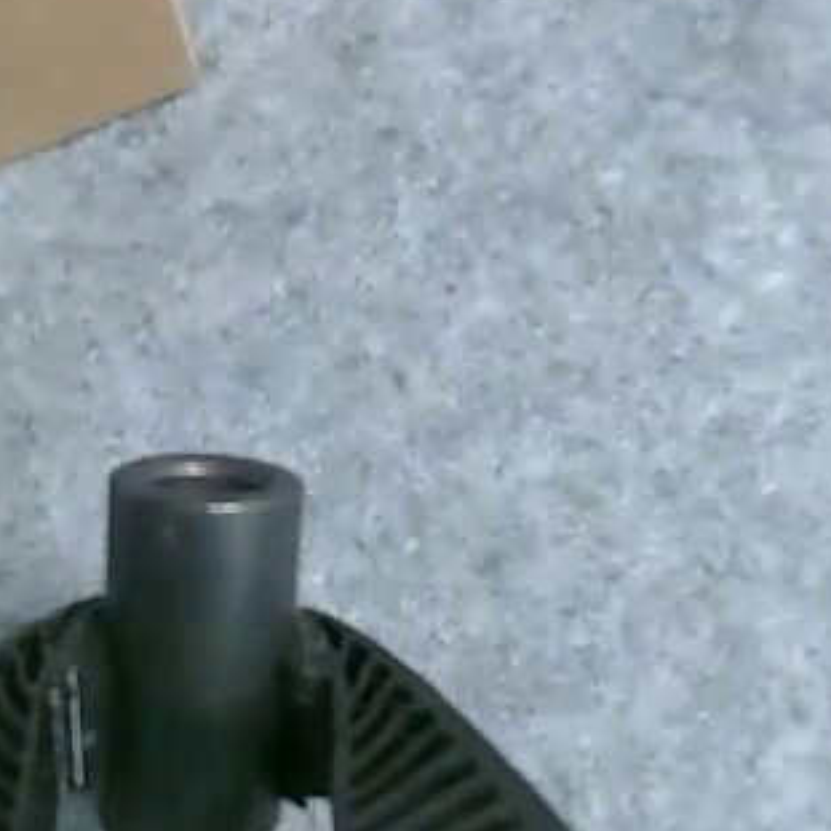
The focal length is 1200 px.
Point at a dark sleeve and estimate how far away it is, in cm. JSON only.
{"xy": [193, 570], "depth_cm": 10.7}
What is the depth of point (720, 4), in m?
0.191
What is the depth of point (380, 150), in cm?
19.1
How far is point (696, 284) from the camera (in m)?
0.173
